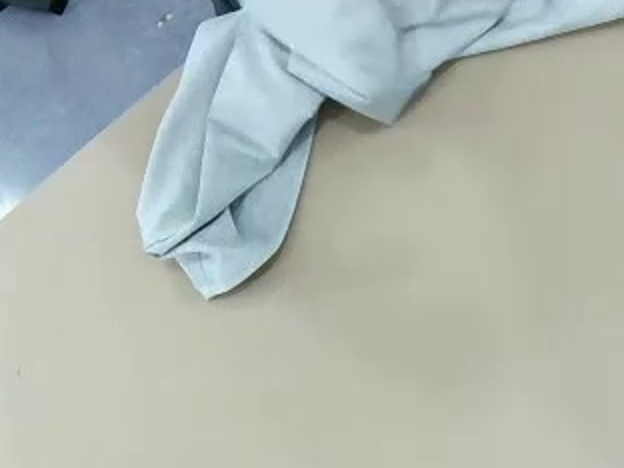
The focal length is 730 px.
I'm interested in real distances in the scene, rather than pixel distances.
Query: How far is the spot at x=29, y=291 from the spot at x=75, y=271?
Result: 49 millimetres
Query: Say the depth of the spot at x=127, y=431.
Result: 503 millimetres
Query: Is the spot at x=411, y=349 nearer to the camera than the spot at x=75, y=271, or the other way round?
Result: The spot at x=411, y=349
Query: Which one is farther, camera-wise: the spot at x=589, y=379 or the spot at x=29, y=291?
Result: The spot at x=29, y=291
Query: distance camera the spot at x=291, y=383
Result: 476 millimetres
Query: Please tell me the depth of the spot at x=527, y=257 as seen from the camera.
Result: 453 millimetres
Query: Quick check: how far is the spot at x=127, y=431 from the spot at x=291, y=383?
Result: 131 millimetres
